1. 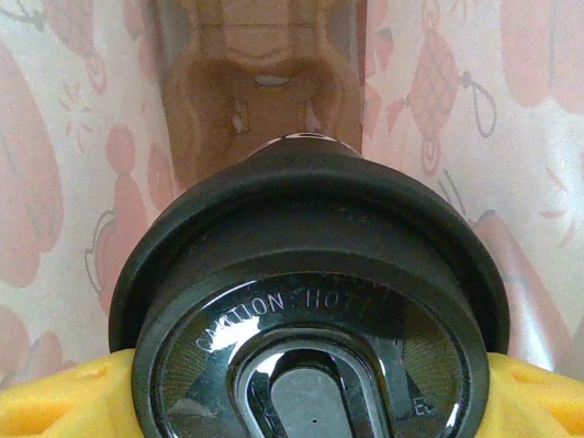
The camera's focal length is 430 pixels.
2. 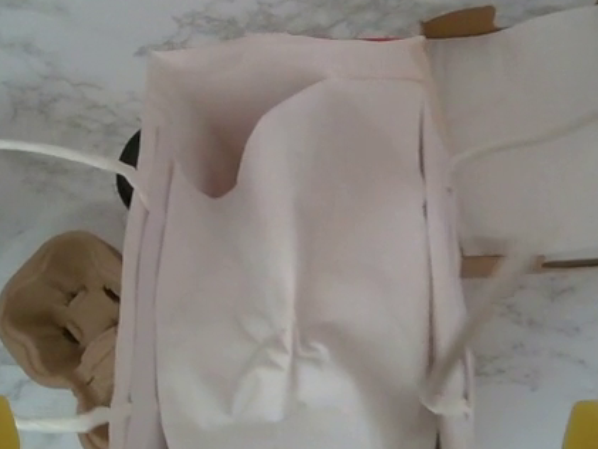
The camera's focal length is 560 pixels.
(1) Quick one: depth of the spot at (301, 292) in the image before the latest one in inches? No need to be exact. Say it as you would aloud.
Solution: three inches
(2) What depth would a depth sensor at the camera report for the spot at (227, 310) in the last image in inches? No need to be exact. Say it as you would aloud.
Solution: ten inches
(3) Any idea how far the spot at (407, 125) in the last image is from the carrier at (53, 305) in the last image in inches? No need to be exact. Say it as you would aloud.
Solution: thirteen inches
